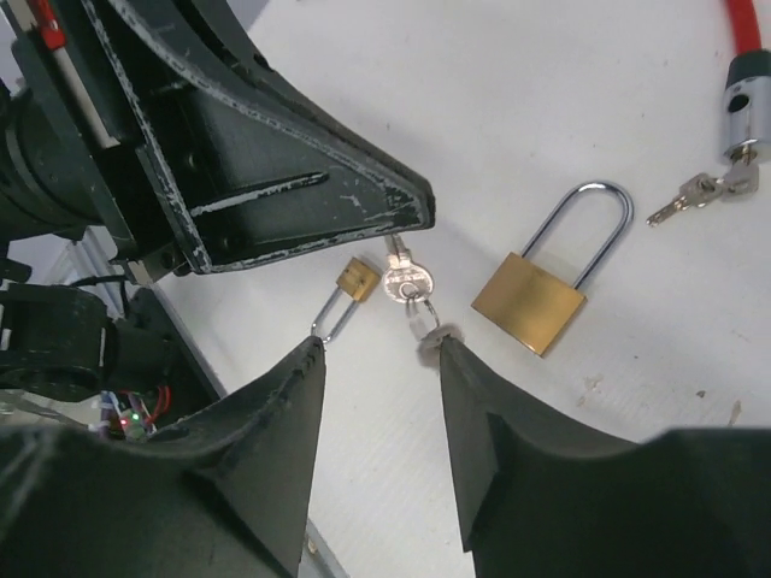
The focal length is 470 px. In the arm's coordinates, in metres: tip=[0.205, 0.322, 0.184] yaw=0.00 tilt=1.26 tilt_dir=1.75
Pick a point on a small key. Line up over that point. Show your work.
Small key: at (407, 282)
Where the gripper would land: (522, 399)
Offset right in the picture ≈ 0.001 m
Offset up in the picture ≈ 0.027 m
Picture right, in the arm's axes = (cos(yaw), sin(yaw)) = (cos(0.00), sin(0.00)) = (1.000, 0.000)
Picture up, in the arm's axes = (-sin(yaw), cos(yaw)) = (0.000, 1.000)
Move = offset right · picture right + offset up · picture up = 0.001 · (1.000, 0.000) + 0.027 · (0.000, 1.000) = (0.001, 0.027) m
Goal = tip + move = (0.205, 0.322) + (0.001, 0.027) = (0.206, 0.349) m
Length of the move = √(0.001² + 0.027²) = 0.027 m
Lined up to begin with (within 0.02 m)? 0.027 ≥ 0.02, so no
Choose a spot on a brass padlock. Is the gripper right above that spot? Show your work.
Brass padlock: at (531, 304)
Where the gripper would land: (522, 399)
Offset right in the picture ≈ 0.015 m
Offset up in the picture ≈ 0.055 m
Picture right, in the arm's axes = (cos(yaw), sin(yaw)) = (cos(0.00), sin(0.00)) = (1.000, 0.000)
Picture up, in the arm's axes = (-sin(yaw), cos(yaw)) = (0.000, 1.000)
Move = offset right · picture right + offset up · picture up = 0.015 · (1.000, 0.000) + 0.055 · (0.000, 1.000) = (0.015, 0.055) m
Goal = tip + move = (0.205, 0.322) + (0.015, 0.055) = (0.220, 0.377) m
Length of the move = √(0.015² + 0.055²) = 0.057 m
Lined up (within 0.02 m)? 0.057 ≥ 0.02, so no
